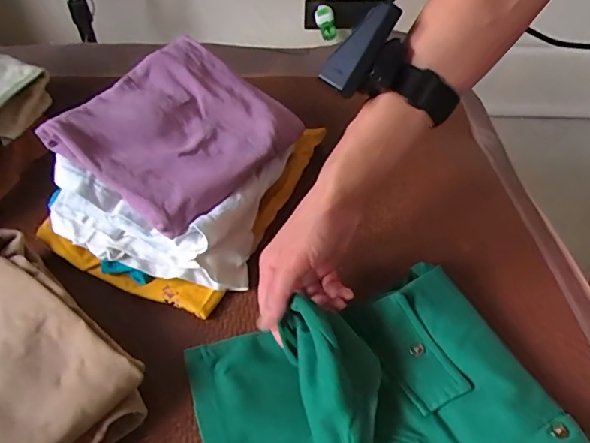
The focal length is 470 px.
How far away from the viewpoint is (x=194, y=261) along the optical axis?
40.0cm

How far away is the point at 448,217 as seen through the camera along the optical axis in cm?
51.5

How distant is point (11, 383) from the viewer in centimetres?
32.3

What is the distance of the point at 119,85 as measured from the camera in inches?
17.28

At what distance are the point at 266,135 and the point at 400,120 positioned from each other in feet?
0.503

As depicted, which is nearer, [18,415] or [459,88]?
[18,415]

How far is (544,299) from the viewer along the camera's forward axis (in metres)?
0.445

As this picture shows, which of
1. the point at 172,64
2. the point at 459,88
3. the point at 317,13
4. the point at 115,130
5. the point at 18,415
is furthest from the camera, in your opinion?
the point at 317,13

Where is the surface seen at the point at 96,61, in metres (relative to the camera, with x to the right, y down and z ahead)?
(-0.321, -0.259, 0.756)

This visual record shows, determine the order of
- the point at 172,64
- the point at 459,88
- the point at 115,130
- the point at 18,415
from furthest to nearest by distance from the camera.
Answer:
1. the point at 172,64
2. the point at 115,130
3. the point at 459,88
4. the point at 18,415

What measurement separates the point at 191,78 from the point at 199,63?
0.109 feet

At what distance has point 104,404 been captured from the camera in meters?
0.327

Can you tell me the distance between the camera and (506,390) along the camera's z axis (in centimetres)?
35.3

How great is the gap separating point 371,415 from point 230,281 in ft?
0.552

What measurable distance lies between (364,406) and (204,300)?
16.8cm

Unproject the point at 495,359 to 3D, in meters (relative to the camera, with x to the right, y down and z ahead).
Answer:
(0.159, 0.109, 0.371)

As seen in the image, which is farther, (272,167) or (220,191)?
(272,167)

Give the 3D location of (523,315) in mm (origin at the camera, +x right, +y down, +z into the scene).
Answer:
(212, 87, 433)

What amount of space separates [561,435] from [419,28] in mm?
306

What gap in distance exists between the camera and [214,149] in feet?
1.413

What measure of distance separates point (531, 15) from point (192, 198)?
0.295 m

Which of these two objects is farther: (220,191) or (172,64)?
(172,64)

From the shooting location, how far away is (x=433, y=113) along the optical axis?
0.356 meters
